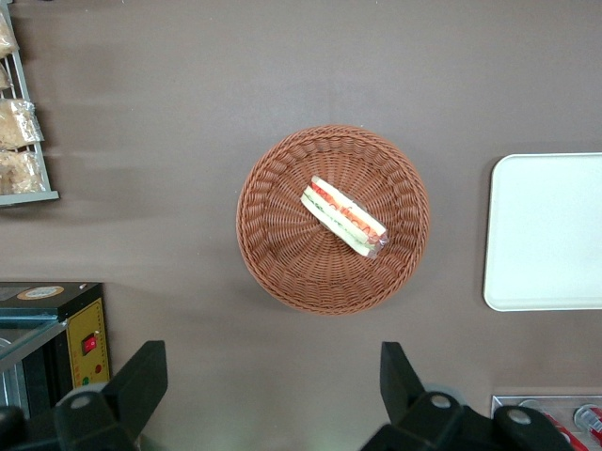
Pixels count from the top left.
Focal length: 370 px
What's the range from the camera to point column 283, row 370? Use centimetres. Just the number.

65

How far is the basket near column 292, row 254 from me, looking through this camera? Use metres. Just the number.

0.61

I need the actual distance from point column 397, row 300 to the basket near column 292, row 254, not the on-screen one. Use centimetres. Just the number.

20

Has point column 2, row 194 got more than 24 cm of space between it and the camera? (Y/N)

Y

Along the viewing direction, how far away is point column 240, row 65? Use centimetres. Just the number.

56

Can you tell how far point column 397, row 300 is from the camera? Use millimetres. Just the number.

630

